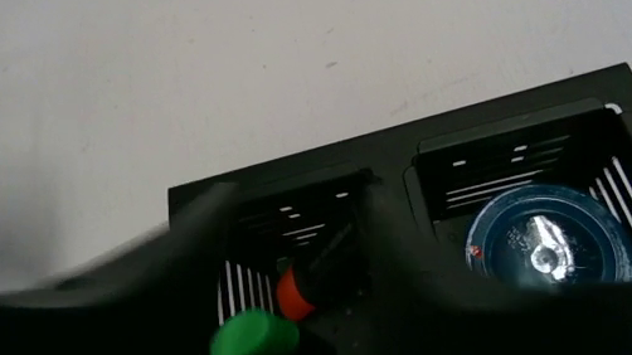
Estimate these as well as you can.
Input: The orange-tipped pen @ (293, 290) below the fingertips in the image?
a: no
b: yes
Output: b
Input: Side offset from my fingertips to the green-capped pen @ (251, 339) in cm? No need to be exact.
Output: 2 cm left
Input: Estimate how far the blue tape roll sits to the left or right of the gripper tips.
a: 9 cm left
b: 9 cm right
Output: b
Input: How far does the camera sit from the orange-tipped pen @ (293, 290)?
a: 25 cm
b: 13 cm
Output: a
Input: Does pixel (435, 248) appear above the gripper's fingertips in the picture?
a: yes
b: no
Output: b
